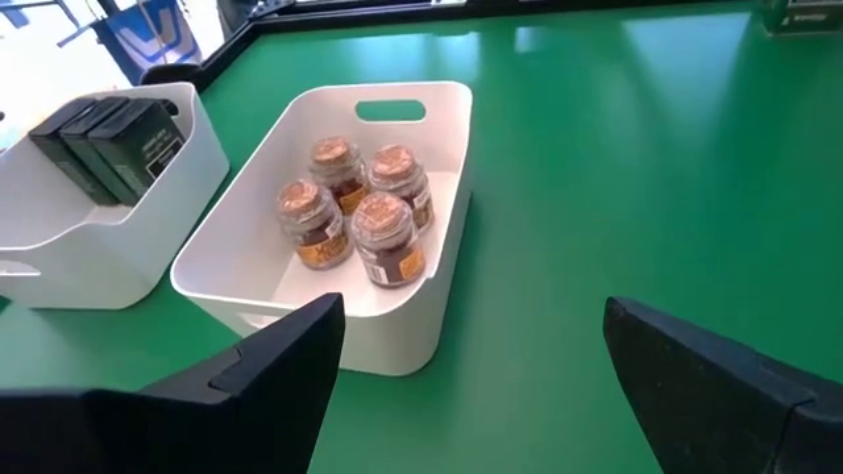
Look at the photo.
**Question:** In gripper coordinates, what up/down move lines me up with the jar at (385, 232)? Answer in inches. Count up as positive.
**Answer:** -1.0

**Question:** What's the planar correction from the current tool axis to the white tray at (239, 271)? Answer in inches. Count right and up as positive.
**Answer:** [-5.1, -2.2]

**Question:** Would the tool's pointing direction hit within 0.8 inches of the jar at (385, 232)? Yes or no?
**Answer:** no

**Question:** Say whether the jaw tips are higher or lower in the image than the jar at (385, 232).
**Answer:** lower

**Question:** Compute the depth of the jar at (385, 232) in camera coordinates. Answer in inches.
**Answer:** 10.0

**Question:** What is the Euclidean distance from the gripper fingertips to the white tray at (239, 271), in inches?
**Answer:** 8.2

